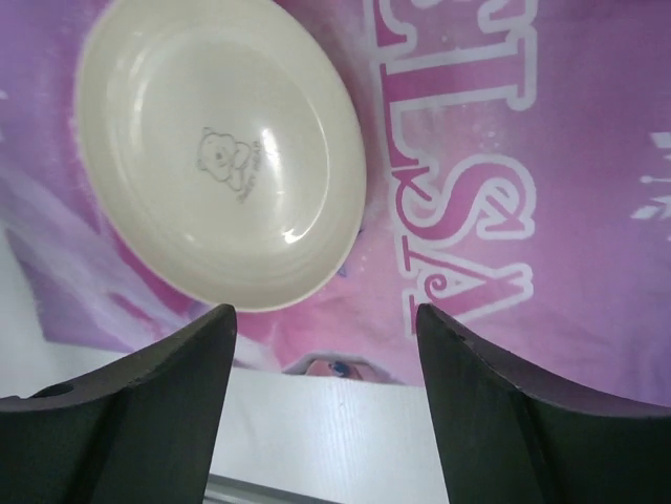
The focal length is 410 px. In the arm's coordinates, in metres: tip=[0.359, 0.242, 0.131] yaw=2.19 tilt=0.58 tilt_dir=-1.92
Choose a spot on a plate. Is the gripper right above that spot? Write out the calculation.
Plate: pixel (220, 131)
Going straight down, the gripper lands at: (392, 221)
Gap right in the picture ≈ -0.113 m
Gap up in the picture ≈ 0.047 m
Picture right, in the arm's axes = (cos(yaw), sin(yaw)) = (cos(2.19), sin(2.19)) = (-0.580, 0.814)
Picture up, in the arm's axes = (-sin(yaw), cos(yaw)) = (-0.814, -0.580)
Move = gap right * picture right + gap up * picture up = -0.113 * (-0.580, 0.814) + 0.047 * (-0.814, -0.580) = (0.027, -0.119) m
Target = tip + move = (0.359, 0.242) + (0.027, -0.119) = (0.386, 0.123) m
Length of the move = sqrt(0.027^2 + (-0.119)^2) = 0.122 m
Lined up (within 0.02 m)? 0.122 >= 0.02, so no
